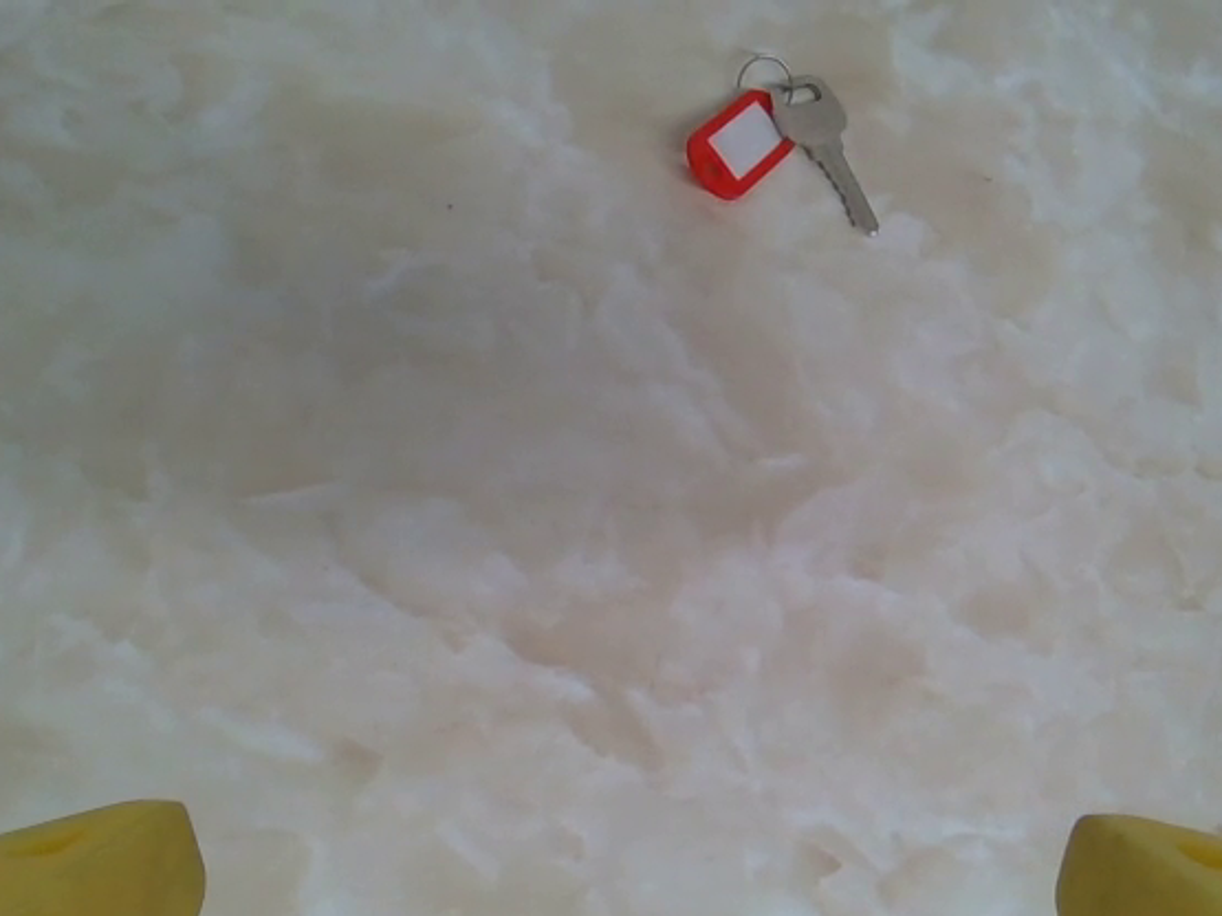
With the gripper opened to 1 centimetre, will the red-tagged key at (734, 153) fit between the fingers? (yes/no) No.
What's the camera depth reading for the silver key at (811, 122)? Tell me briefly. It's 26.5 centimetres away.
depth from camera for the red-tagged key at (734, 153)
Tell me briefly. Roughly 25.2 centimetres from the viewpoint.
